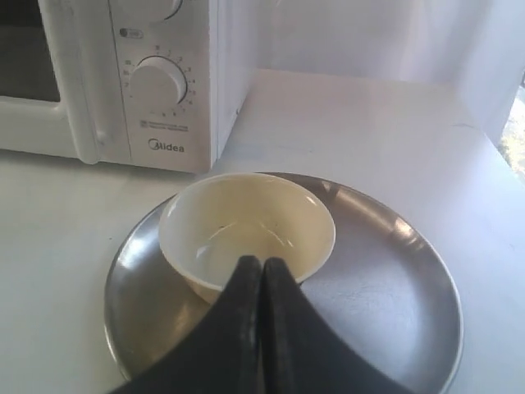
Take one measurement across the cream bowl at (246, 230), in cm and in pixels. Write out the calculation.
True size ≈ 12.6 cm
Edges: (162, 251), (329, 212)
Apparent size = sqrt((329 - 162)^2 + (251 - 212)^2) = 171 px
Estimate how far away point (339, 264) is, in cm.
34.0
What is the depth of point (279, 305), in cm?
8.9
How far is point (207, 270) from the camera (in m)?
0.321
